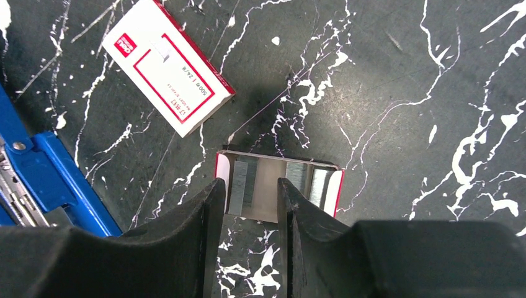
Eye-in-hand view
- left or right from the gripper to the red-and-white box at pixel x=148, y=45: left
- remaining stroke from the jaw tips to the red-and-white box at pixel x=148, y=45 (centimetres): 5.6
